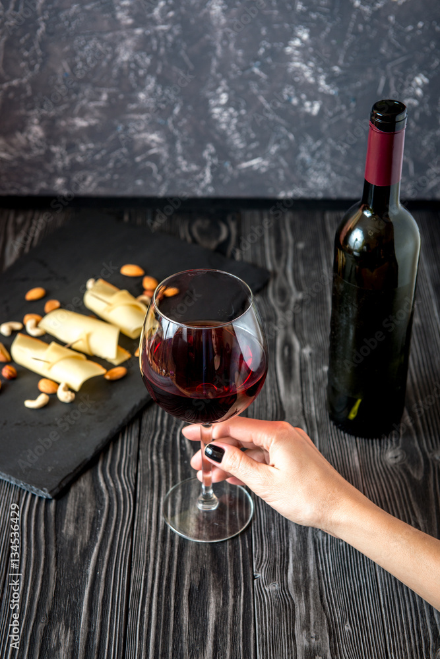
Q1. Do you know how wide the wine bottle at (375, 289) is?
A1. 68 millimetres wide.

Q2. Can I get the width of the rolled cheese slice at (54, 361)?
A2. That'd be about 34 millimetres.

Q3. Would you mind estimating how wide the wine glass is?
A3. It's about 89 millimetres across.

